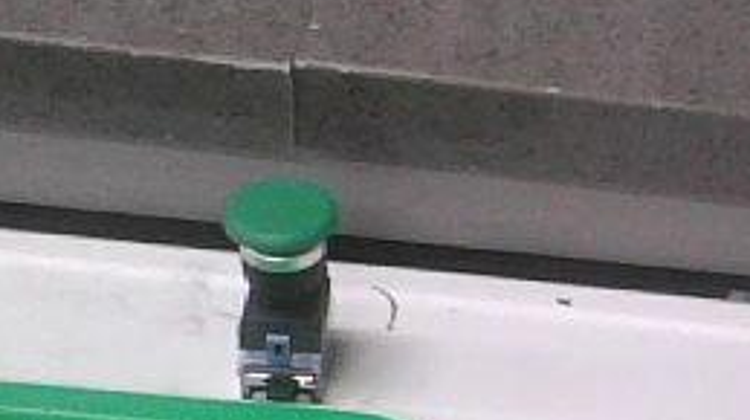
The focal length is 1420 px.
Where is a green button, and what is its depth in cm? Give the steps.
Position in the image: (279, 218)
Endpoints: (224, 218), (337, 218)
Span in the image = 337 − 224 = 113 px
True span ≈ 3.7 cm
Distance from the camera = focal length × true span / span in the image = 1420 × 3.7 / 113 = 46.5 cm
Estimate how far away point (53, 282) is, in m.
0.555
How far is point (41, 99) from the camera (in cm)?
53.8
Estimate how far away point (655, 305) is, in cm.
57.9
